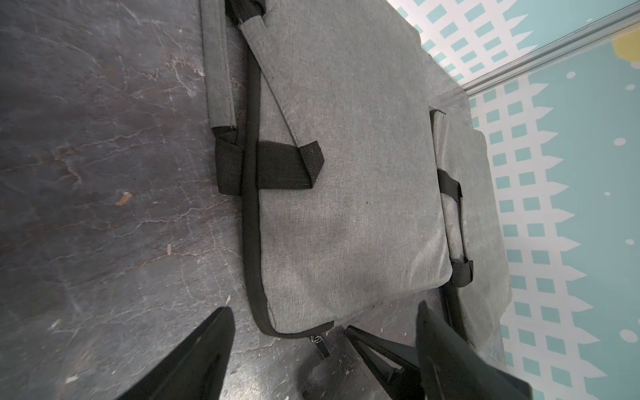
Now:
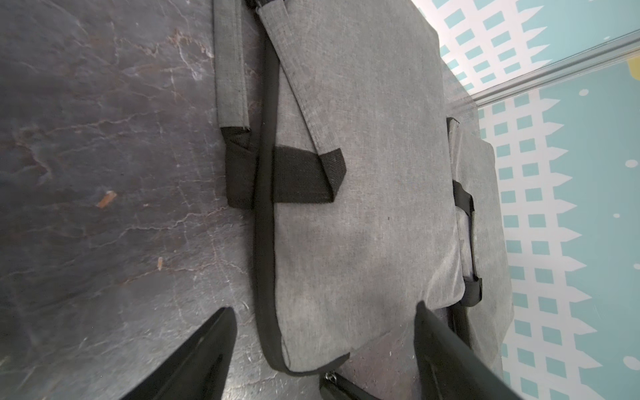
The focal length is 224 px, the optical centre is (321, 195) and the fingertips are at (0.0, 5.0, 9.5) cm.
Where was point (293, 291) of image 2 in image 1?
[277, 264]
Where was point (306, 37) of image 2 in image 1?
[283, 46]
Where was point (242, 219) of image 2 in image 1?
[236, 212]
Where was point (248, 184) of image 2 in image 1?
[236, 174]
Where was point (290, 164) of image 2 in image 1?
[272, 156]
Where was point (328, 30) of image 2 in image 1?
[304, 38]
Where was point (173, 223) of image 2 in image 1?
[178, 216]
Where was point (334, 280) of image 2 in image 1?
[316, 257]
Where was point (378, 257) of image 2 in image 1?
[358, 237]
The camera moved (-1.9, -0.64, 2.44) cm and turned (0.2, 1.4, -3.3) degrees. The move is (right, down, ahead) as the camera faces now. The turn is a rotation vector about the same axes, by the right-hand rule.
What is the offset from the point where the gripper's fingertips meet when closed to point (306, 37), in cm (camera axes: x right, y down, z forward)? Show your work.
Match in image 1: (283, 46)
Lens distortion: small
Without the rotation = (283, 46) rotated by (-0.2, -1.4, 3.3) degrees = (286, 44)
Parallax in x = 286 - 306 = -20 px
Pixels from centre = 286 - 321 = -35 px
Depth = (focal length * move right - pixels from centre * move ahead) / parallax = (224 * (-1.9) - (-35) * 2.44) / (-20) = (-425.6 - (-85.4)) / (-20) = -340.2 / (-20) = 17.0 cm
Right of the camera: about -1.2 cm
Down from the camera: about -11.2 cm
From the fingertips = (right, down, depth) - fingertips = (-1.2, -11.2, 17.0) - (0.0, 5.0, 9.5) = (-1.2, -16.2, 7.5) cm
If I closed now, would that point be between the fingertips? no
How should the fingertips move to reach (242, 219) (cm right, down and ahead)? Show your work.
Match in image 1: (236, 212)
Lens distortion: small
Without the rotation = (236, 212) rotated by (-0.2, -1.4, 3.3) degrees = (229, 208)
Parallax in x = 229 - 242 = -13 px
Pixels from centre = 229 - 321 = -92 px
Depth = (focal length * move right - pixels from centre * move ahead) / parallax = (224 * (-1.9) - (-92) * 2.44) / (-13) = (-425.6 - (-224.48)) / (-13) = -201.12 / (-13) = 15.5 cm
Right of the camera = (x - centre x) * depth / focal length = (242 - 321) * 15.5 / 224 = -5.5 cm
Down from the camera = (y - centre y) * depth / focal length = (219 - 195) * 15.5 / 224 = 1.7 cm
From the fingertips = (right, down, depth) - fingertips = (-5.5, 1.7, 15.5) - (0.0, 5.0, 9.5) = (-5.5, -3.3, 6.0) cm
If I closed now, would that point be between the fingertips? no
